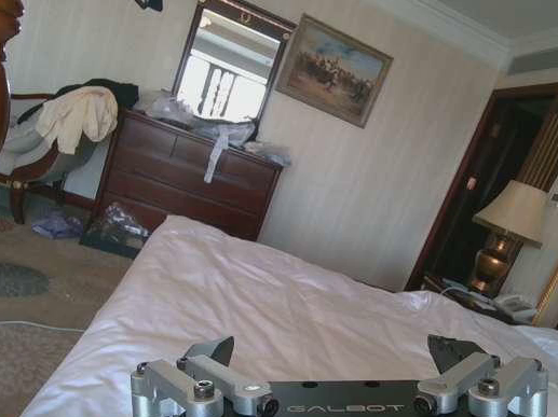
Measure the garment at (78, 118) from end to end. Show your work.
Real span ≈ 48.2 cm
Edges: (42, 136), (116, 100)
Span in pixels = √((116 − 42)² + (136 − 100)²) = 82 px
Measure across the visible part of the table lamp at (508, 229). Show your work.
Real span ≈ 57.8 cm
Edges: (475, 261), (546, 193)
Span in pixels = √((546 − 475)² + (261 − 193)²) = 98 px
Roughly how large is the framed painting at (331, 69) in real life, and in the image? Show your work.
Real span ≈ 81.0 cm
Edges: (289, 51), (379, 91)
Span in pixels = √((379 − 289)² + (91 − 51)²) = 98 px
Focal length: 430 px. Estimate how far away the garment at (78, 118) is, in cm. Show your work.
Depth = focal length × real span ÷ span in pixels = 430 × 48.2 ÷ 82 = 252.8 cm
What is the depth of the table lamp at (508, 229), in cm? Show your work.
Depth = focal length × real span ÷ span in pixels = 430 × 57.8 ÷ 98 = 253.6 cm
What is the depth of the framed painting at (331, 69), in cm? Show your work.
Depth = focal length × real span ÷ span in pixels = 430 × 81.0 ÷ 98 = 355.4 cm
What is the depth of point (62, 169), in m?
2.763
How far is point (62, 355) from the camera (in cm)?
162.2
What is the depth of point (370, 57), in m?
3.484
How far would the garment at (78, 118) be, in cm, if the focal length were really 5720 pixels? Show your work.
Depth = focal length × real span ÷ span in pixels = 5720 × 48.2 ÷ 82 = 3362.2 cm
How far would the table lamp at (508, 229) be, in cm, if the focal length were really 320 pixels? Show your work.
Depth = focal length × real span ÷ span in pixels = 320 × 57.8 ÷ 98 = 188.7 cm
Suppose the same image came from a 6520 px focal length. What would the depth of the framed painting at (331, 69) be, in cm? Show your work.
Depth = focal length × real span ÷ span in pixels = 6520 × 81.0 ÷ 98 = 5389.0 cm
